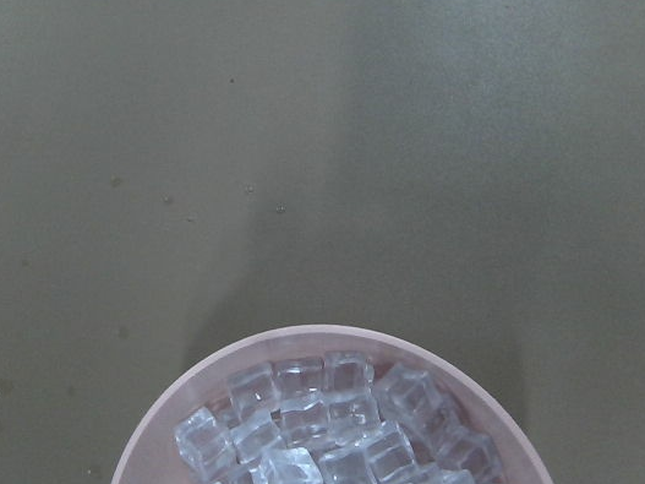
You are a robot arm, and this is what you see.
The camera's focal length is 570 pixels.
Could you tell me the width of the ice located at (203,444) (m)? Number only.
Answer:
0.027
